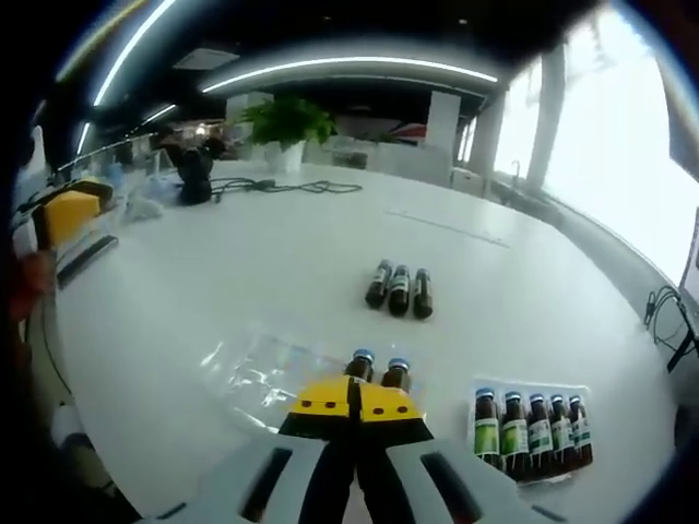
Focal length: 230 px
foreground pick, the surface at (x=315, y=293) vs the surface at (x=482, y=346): the surface at (x=482, y=346)
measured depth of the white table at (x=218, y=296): 199 mm
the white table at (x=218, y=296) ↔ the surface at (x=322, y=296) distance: 108 mm
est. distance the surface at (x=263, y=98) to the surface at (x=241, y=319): 6027 mm
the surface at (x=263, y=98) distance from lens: 4040 mm
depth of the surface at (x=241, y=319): 180 mm
